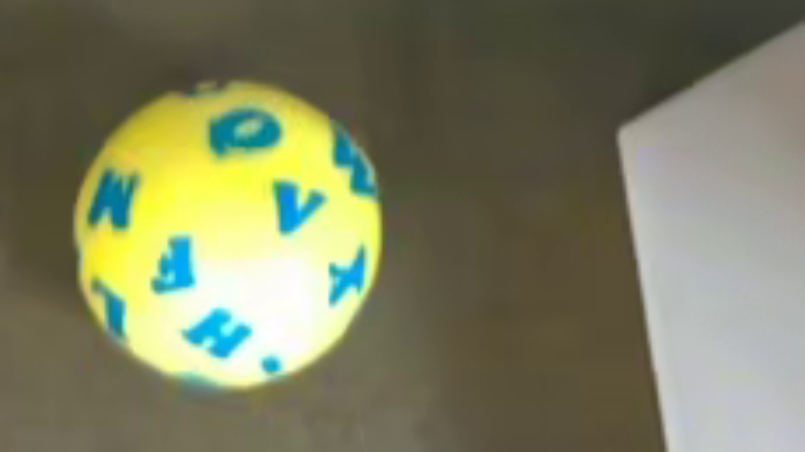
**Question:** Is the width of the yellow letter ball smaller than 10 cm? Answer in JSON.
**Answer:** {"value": true}

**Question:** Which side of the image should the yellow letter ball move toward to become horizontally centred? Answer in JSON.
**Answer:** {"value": "right"}

